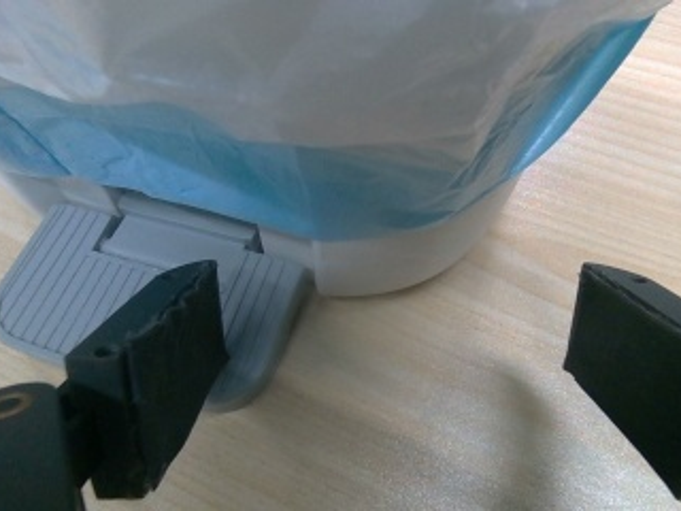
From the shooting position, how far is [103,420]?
0.202 feet

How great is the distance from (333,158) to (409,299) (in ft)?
0.207

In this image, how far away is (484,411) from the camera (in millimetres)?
109

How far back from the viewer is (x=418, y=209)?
8.5 cm

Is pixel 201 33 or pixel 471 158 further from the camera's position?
pixel 471 158

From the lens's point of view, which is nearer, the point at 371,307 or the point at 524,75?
the point at 524,75

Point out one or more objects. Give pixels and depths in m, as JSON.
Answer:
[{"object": "ribbed grey pedal", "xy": [64, 282], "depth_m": 0.097}]

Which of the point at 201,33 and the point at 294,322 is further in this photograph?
the point at 294,322

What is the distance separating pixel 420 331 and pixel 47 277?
8.6cm

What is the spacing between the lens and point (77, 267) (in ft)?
0.322

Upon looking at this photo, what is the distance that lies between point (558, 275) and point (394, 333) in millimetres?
53

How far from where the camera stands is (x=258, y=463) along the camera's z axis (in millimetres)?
102

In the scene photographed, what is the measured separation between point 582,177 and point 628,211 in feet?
0.061

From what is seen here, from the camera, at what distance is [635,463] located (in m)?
0.104

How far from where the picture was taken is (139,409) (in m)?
0.063

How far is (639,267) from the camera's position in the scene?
13.5 centimetres

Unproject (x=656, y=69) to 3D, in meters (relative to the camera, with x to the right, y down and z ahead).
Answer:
(0.137, -0.081, 0.194)

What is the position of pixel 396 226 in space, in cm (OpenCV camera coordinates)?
(1.1, -0.6, 9.1)
